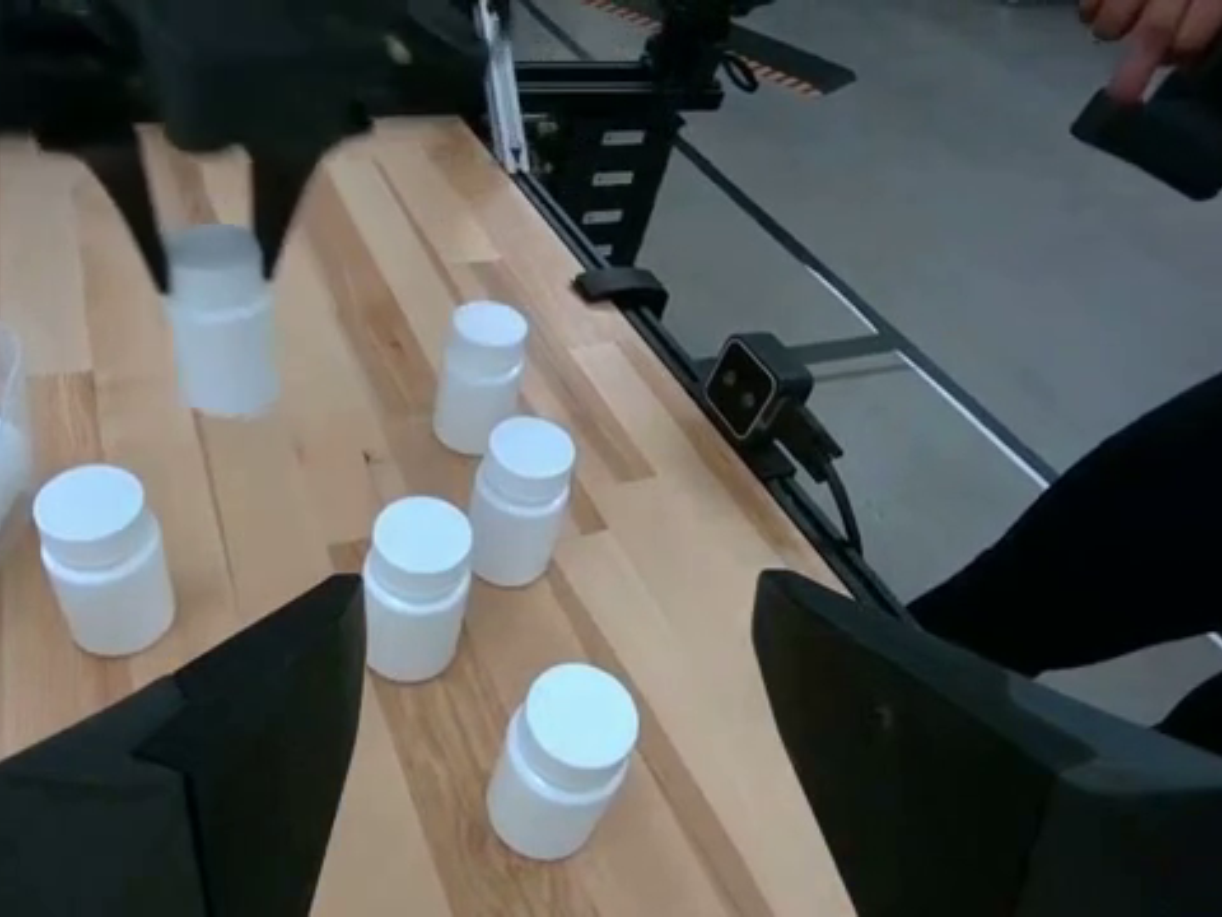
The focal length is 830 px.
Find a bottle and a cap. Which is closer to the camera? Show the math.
Bottle: at (95, 520), depth ≈ 27.8 cm
Cap: at (530, 457), depth ≈ 33.2 cm
Depths: 27.8 < 33.2
Closer: bottle
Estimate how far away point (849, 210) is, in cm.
276.4
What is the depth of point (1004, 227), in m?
2.844
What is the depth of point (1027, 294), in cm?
251.5
